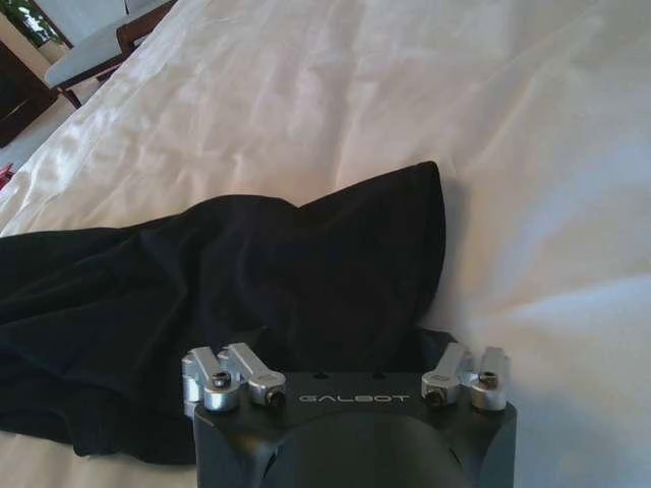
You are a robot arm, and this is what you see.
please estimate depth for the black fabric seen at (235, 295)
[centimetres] 25.8 centimeters
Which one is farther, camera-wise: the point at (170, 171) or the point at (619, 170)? the point at (170, 171)
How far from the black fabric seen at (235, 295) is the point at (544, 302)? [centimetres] 17.5 centimeters
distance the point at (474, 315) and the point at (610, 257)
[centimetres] 6.5 centimeters
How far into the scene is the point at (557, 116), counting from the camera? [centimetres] 23.1 centimeters
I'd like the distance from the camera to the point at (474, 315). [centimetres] 19.2 centimeters
